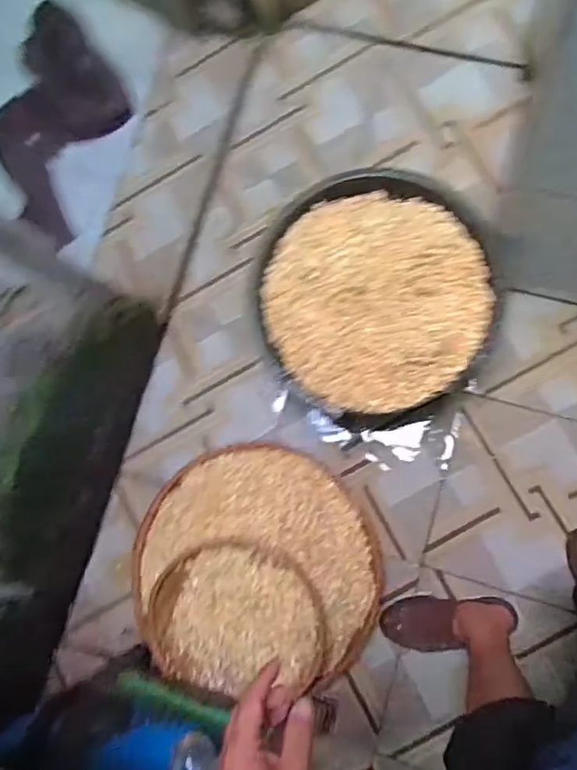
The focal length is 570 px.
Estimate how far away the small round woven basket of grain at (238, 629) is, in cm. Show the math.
Edges: (148, 621), (326, 621)
True span ≈ 36.3 cm
Span in pixels = 326 - 148 = 178 px
Depth = focal length * true span / span in pixels = 570 * 36.3 / 178 = 116.2 cm
